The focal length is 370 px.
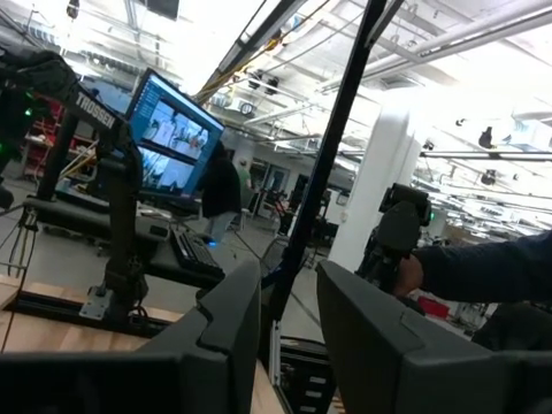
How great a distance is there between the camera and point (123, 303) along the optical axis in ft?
2.586

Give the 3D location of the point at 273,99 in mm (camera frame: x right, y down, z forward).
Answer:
(-42, -1303, 4530)

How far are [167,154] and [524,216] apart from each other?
4.589 m

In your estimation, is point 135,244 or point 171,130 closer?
point 135,244

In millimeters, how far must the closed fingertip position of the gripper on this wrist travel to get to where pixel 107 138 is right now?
616

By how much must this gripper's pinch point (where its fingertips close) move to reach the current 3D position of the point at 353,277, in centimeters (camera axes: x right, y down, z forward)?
(1.5, -0.3, -1.7)

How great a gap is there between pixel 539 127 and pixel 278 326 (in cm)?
377.6

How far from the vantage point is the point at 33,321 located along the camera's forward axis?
2.276ft

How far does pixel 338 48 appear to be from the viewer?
3.612 meters

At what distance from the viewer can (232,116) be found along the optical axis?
4589mm

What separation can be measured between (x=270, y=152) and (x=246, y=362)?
15.292 ft

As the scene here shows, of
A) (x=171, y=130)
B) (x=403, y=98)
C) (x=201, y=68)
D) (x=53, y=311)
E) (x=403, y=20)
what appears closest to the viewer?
(x=53, y=311)

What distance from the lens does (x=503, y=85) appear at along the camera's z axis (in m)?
3.206

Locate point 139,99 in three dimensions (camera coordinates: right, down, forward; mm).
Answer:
(-375, -295, 1004)

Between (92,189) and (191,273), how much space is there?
39.5 centimetres

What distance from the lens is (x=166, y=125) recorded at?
1137 millimetres

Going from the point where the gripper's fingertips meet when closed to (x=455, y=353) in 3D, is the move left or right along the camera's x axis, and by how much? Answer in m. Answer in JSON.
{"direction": "right", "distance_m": 0.022}

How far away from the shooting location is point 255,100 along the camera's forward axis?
4.538 m

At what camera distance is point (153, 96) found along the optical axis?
105.0 centimetres

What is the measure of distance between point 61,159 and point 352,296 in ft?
3.855

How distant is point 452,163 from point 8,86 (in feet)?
15.786

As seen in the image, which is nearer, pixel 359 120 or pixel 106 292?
pixel 106 292

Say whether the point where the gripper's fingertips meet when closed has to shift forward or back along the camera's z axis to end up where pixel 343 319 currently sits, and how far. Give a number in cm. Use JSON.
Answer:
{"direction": "back", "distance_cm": 2.6}

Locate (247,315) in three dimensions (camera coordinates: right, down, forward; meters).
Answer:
(-0.006, 0.021, 0.073)

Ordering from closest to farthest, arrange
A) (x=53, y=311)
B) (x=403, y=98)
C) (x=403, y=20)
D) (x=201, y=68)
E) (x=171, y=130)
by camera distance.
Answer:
(x=53, y=311) < (x=171, y=130) < (x=403, y=20) < (x=403, y=98) < (x=201, y=68)

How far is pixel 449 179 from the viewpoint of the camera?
461.8 cm

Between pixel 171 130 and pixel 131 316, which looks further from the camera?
pixel 171 130
